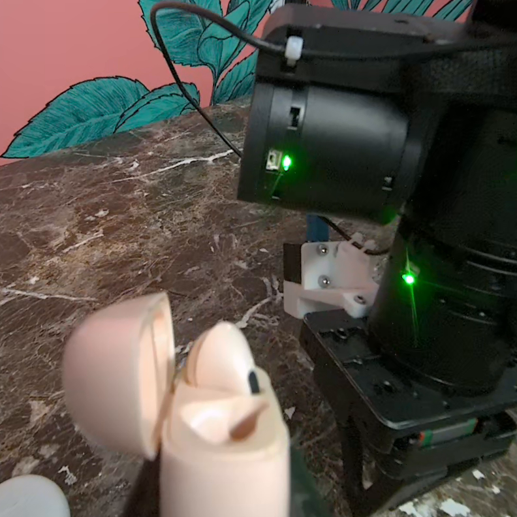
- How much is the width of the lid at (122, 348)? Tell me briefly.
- To grasp the lid at (122, 348), the gripper must open about 0.7 inches.
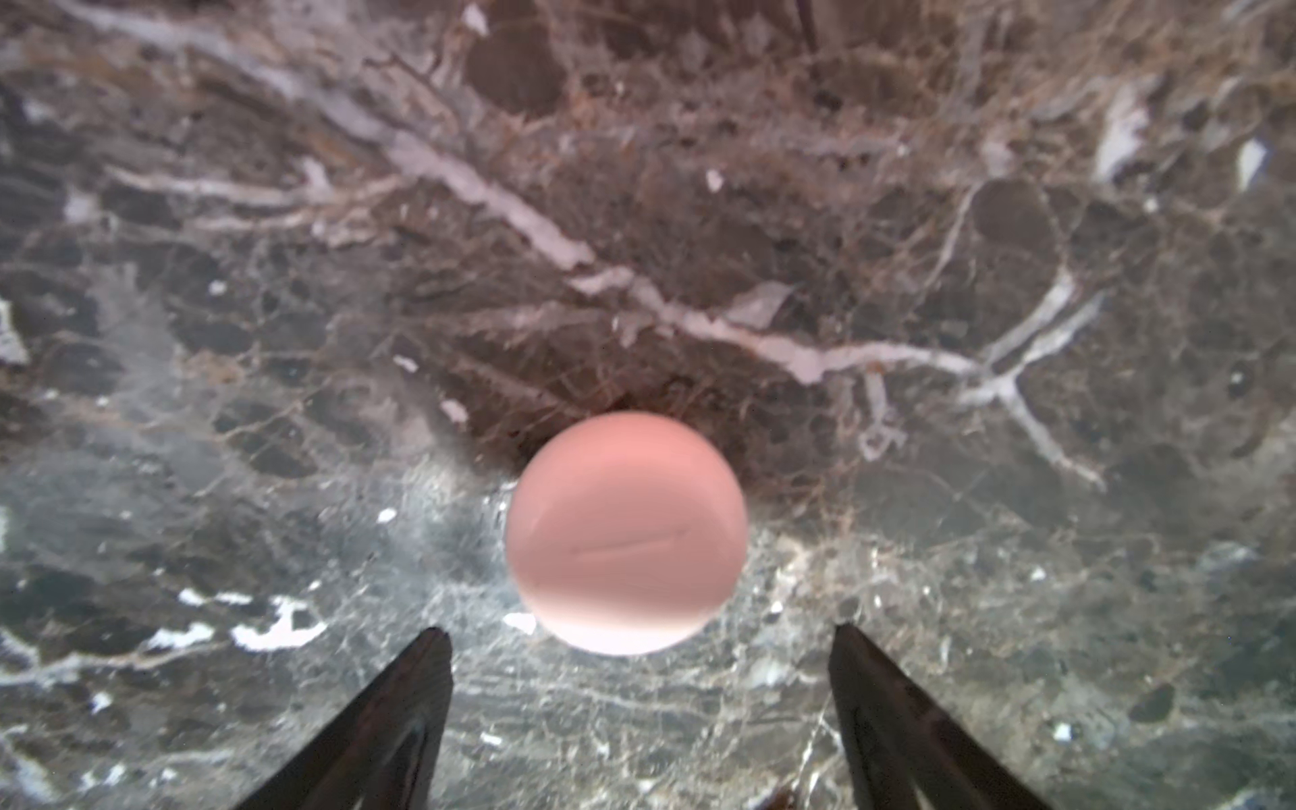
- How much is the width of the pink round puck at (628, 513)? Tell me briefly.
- To grasp the pink round puck at (628, 513), the gripper must open about 1.8 inches.
